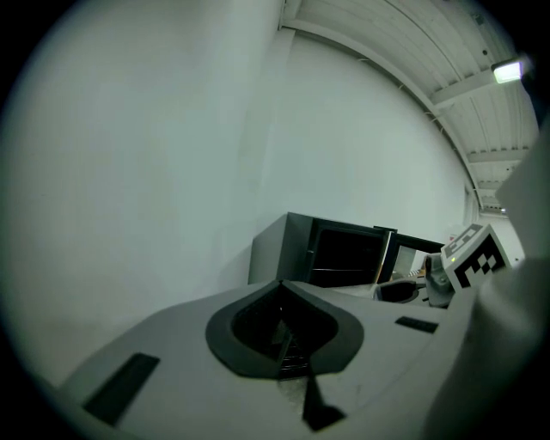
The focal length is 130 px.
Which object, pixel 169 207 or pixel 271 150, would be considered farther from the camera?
pixel 271 150

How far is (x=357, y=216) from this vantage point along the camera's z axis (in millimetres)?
788

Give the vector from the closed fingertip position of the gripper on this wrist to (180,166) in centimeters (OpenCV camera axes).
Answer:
(-21.9, -16.8, 12.7)

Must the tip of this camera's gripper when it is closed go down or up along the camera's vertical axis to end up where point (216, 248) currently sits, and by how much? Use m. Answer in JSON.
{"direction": "down", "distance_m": 0.090}

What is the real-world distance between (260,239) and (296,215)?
11.05 inches

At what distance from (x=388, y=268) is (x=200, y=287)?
719 mm

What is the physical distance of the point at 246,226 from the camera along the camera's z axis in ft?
2.10

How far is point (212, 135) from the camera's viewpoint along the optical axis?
335 mm

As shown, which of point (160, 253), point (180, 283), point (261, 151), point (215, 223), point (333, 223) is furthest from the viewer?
point (261, 151)

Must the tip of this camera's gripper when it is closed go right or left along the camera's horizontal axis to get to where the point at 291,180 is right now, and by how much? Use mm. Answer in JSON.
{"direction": "right", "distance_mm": 78}

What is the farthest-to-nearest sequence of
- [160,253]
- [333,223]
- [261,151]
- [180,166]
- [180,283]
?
[261,151]
[333,223]
[180,283]
[180,166]
[160,253]

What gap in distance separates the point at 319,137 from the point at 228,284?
102.1 centimetres

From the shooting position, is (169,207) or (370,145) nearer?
(169,207)

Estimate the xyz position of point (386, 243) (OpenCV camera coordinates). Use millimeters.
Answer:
(448, 105, 429)

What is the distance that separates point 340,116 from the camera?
0.70 metres

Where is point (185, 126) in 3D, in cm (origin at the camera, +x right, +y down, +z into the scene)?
(-19.8, -19.8, 21.2)

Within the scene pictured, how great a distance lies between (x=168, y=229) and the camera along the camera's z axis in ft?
0.76

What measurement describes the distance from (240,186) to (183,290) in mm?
495

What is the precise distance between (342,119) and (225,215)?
968mm

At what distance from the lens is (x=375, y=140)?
2.466 ft

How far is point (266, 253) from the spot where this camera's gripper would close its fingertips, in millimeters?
650

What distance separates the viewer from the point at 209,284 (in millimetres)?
475

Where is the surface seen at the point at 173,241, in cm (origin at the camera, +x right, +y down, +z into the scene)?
(-23.7, 5.5, 24.8)

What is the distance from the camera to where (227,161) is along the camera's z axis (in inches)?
19.91

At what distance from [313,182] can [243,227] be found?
0.47 m

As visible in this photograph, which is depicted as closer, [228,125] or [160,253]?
[160,253]

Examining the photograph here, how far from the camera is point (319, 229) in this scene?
39.2cm
